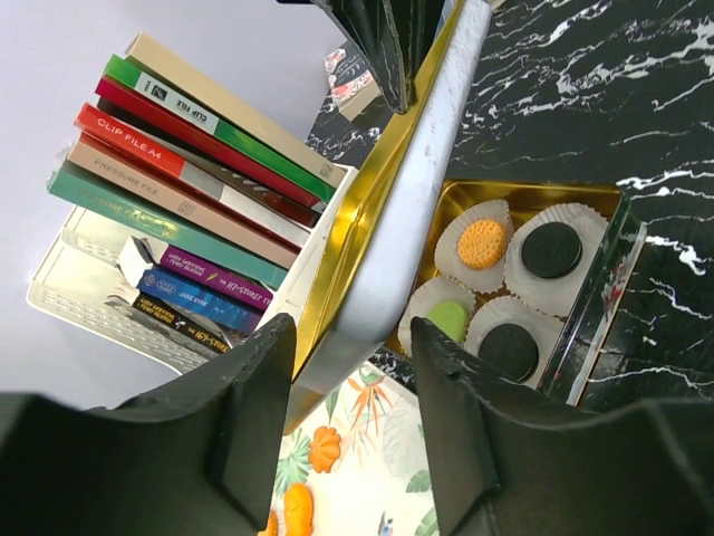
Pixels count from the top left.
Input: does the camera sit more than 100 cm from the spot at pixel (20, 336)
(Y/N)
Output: N
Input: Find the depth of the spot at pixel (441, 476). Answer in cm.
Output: 10 cm
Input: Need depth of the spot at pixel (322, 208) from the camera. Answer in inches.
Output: 19 in
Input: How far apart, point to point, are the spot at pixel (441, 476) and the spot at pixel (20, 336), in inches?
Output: 26 in
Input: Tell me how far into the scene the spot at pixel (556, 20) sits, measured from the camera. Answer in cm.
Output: 47 cm
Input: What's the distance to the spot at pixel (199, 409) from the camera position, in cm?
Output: 7 cm
